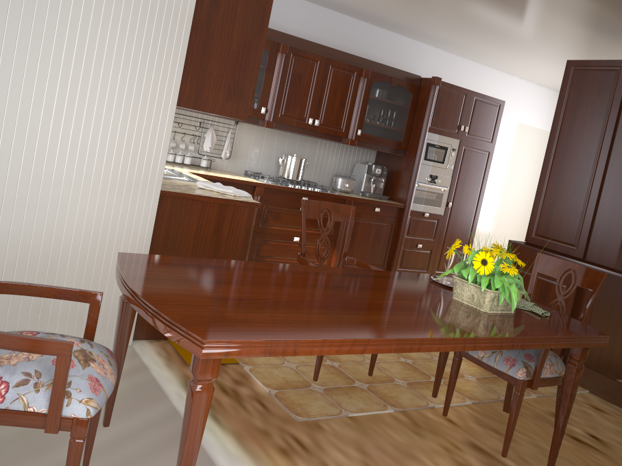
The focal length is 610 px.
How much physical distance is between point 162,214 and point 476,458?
1.93 meters

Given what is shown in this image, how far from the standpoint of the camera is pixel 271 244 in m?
5.06

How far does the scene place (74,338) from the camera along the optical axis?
160cm

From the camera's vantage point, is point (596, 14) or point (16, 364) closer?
point (16, 364)

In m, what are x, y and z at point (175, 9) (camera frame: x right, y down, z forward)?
(-0.65, -1.07, 2.85)

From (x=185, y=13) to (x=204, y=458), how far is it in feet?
6.62

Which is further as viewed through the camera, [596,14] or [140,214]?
[596,14]

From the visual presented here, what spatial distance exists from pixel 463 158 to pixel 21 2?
15.1 feet

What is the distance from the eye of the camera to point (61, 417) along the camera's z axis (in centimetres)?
140

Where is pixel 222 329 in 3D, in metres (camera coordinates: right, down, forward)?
(-0.20, 0.22, 1.42)

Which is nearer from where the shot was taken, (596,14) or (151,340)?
(151,340)

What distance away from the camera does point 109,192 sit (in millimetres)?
2796

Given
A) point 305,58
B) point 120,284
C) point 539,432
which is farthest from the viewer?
point 305,58

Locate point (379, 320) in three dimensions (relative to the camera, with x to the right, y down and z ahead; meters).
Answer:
(0.20, 0.25, 1.76)

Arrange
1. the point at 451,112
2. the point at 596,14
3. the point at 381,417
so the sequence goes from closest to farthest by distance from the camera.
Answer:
1. the point at 381,417
2. the point at 596,14
3. the point at 451,112

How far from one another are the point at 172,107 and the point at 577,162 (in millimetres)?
2892

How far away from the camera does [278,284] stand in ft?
6.35

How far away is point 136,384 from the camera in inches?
110

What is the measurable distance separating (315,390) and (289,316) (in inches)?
62.5

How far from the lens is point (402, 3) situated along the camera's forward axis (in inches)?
185

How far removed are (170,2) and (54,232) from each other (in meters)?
1.19

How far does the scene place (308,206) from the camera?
2.94 m

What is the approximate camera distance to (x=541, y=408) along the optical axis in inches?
138
